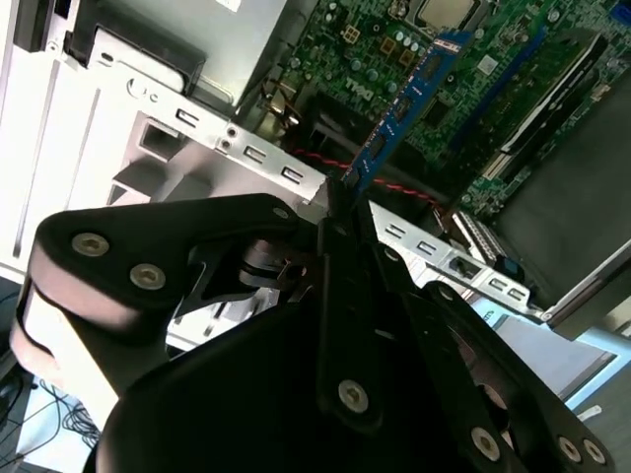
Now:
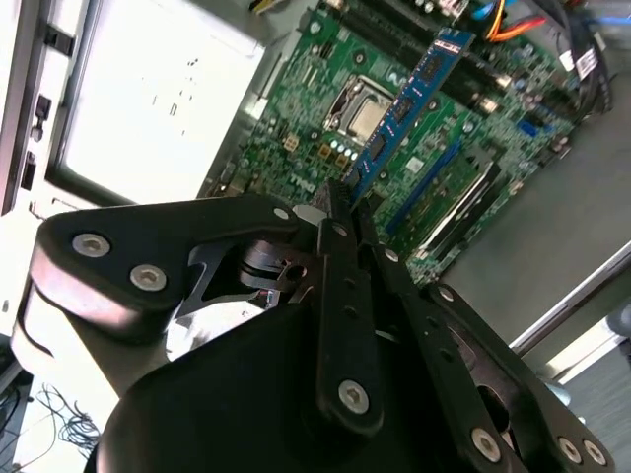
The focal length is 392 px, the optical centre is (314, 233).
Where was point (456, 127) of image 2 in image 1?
[539, 17]
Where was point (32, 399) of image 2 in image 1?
[35, 386]
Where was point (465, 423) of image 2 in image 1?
on the gripper
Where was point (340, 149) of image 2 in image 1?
[406, 43]
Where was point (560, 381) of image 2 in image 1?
[624, 333]
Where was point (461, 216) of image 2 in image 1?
[556, 105]
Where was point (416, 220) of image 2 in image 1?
[494, 121]
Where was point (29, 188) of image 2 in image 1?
[66, 11]
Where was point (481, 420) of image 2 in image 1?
on the gripper
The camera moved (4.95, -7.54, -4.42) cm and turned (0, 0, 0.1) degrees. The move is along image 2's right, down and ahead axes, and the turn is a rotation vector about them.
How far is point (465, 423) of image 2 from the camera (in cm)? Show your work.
Match in image 1: it moves with the camera, so can't triangulate
Estimated depth ≈ 6.9 cm
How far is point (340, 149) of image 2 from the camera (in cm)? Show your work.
Match in image 1: (406, 43)
Lens distortion: small
With the camera's turn undone = (406, 43) rotated by (0, 0, -0.1) degrees = (406, 43)
Parallax in y = 43 - 149 = -106 px
Pixels from centre = 43 - 233 = -190 px
Depth = (focal length × move down - pixels from centre × move ahead) / parallax = (392 × (-7.54) - (-190) × (-4.42)) / (-106) = (-2955.68 - 839.8) / (-106) = -3795.48 / (-106) = 35.8 cm
